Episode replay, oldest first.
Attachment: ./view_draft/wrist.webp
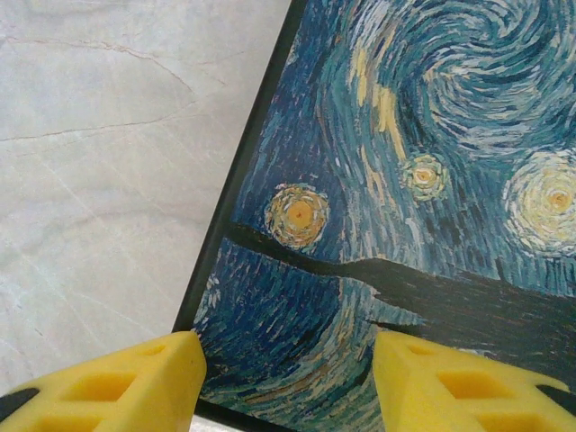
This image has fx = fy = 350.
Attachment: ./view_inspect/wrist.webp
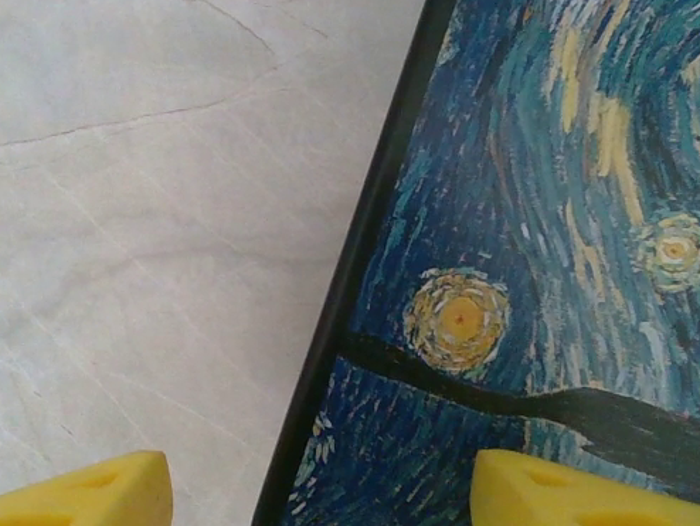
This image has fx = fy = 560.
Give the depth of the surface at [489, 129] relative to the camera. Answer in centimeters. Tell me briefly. Maybe 9.2 cm.
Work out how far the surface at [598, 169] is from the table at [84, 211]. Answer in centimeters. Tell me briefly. It's about 15.1 cm.
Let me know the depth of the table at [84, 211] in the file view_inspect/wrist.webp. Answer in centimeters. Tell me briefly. Its depth is about 17.5 cm.
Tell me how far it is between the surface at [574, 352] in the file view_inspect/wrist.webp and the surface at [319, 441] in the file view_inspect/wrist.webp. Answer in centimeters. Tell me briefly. About 4.5 cm apart.
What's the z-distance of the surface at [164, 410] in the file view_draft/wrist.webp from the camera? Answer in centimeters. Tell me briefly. Around 6.9 cm.
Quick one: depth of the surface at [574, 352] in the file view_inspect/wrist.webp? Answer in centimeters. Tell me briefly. Roughly 9.4 cm from the viewpoint.
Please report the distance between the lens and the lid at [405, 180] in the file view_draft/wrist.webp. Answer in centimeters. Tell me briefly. The depth is 9.9 cm.
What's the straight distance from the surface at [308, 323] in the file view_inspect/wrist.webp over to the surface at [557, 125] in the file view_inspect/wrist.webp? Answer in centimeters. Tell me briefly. 10.6 cm
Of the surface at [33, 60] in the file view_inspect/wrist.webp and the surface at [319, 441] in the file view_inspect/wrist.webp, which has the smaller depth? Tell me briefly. I'd say the surface at [319, 441] in the file view_inspect/wrist.webp.
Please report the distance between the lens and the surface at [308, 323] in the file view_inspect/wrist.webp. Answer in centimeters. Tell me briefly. The depth is 17.8 cm.
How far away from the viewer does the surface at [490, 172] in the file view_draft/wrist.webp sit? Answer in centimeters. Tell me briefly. Estimated at 9.8 cm.
